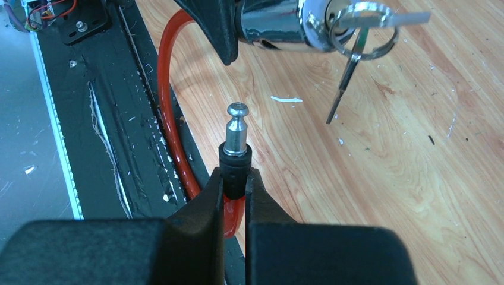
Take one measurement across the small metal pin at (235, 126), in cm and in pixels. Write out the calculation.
Physical span ≈ 2.4 cm
Opposite edges: (234, 155), (237, 102)
Apparent span = √((237 - 234)² + (155 - 102)²) = 53 px
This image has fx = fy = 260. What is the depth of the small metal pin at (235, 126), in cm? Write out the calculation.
Depth = focal length · physical span / apparent span = 260 · 2.4 / 53 = 11.8 cm
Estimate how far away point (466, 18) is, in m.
0.26
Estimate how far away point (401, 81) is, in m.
0.26
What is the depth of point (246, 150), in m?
0.12
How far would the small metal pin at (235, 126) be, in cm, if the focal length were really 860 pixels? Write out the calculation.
Depth = focal length · physical span / apparent span = 860 · 2.4 / 53 = 38.9 cm
